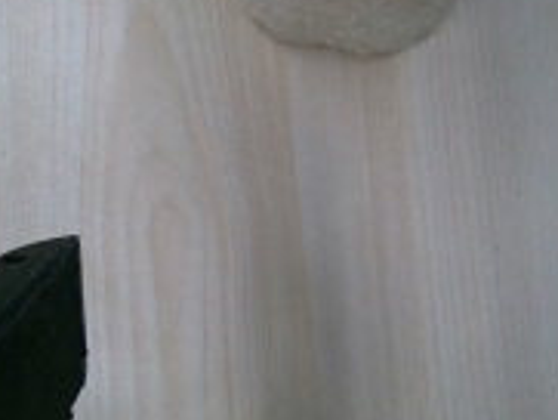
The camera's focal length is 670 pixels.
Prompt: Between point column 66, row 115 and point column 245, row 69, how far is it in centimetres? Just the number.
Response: 4.9

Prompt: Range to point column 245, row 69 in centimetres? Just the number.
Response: 17.9

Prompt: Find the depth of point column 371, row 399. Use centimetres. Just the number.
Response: 17.3

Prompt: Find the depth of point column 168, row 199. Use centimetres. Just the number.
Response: 17.6

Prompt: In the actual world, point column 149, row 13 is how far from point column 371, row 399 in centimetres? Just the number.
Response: 11.7

